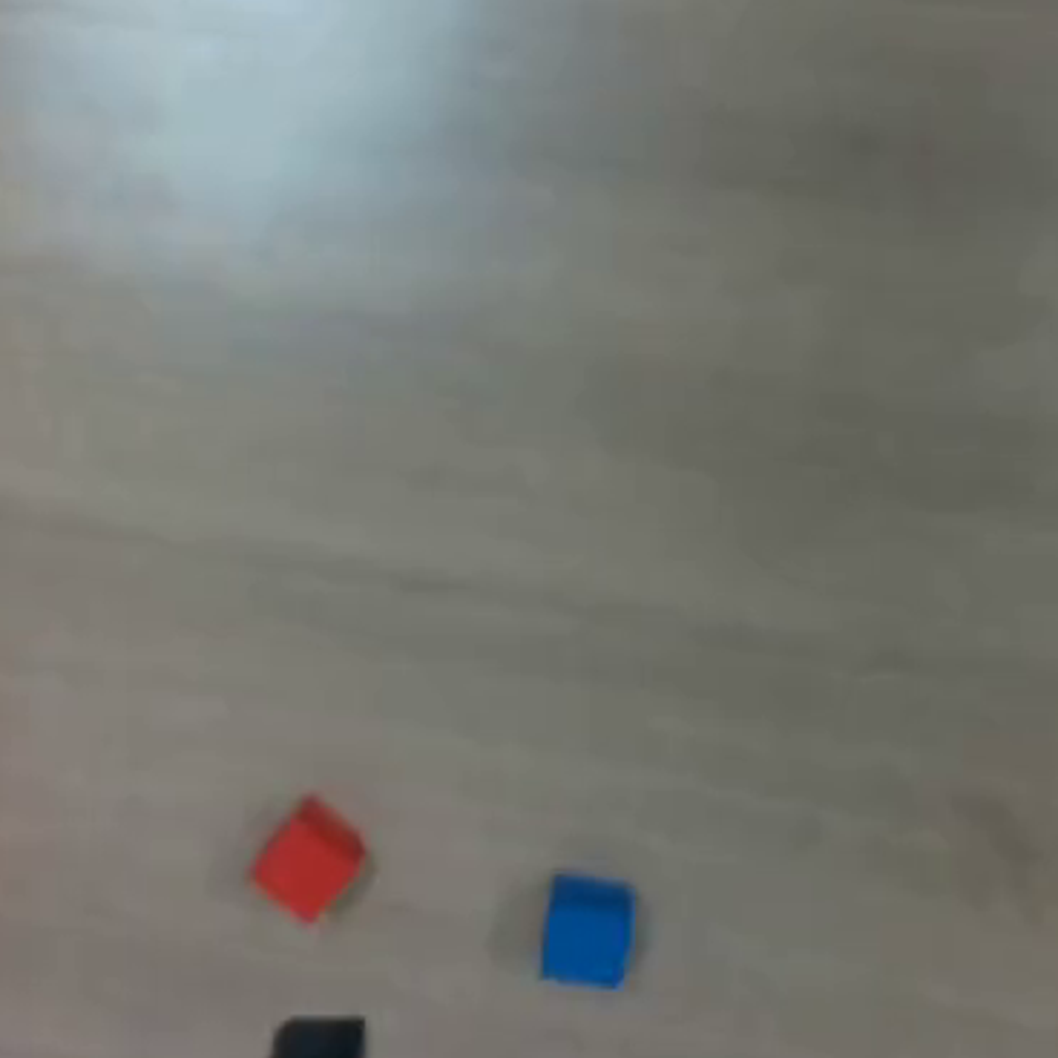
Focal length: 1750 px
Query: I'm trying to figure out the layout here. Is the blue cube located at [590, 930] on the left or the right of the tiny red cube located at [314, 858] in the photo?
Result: right
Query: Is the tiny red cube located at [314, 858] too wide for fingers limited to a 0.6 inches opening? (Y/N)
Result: Y
